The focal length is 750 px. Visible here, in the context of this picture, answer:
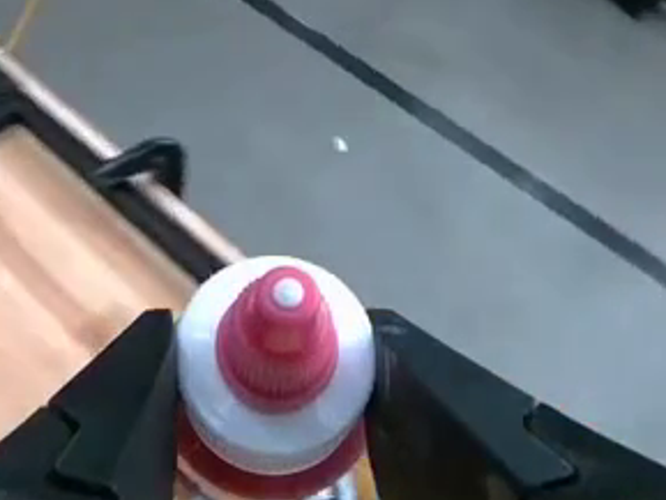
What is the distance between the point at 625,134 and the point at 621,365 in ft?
2.58

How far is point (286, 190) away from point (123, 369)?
1723 mm

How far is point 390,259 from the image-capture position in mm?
1749

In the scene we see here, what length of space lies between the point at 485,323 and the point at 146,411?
1679 millimetres

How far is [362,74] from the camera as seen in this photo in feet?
7.00

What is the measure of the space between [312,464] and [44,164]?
1.736 ft

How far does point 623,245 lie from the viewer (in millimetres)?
1966

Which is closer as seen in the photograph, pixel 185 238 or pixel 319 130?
pixel 185 238

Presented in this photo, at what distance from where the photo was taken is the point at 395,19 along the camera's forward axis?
91.95 inches

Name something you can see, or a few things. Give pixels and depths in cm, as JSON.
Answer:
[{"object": "cap", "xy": [282, 342], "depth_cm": 9.0}]

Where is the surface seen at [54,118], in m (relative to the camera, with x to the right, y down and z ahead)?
(-0.230, -0.108, 0.582)

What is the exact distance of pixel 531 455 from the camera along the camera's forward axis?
0.07m

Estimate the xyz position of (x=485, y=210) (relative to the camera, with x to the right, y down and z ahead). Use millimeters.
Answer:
(362, -99, 1918)

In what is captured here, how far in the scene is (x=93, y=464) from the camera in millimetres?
61

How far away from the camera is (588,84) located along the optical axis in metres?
2.35

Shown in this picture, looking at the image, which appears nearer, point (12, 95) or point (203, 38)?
point (12, 95)

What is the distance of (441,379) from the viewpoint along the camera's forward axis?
0.276ft

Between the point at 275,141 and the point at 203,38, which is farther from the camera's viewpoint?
the point at 203,38
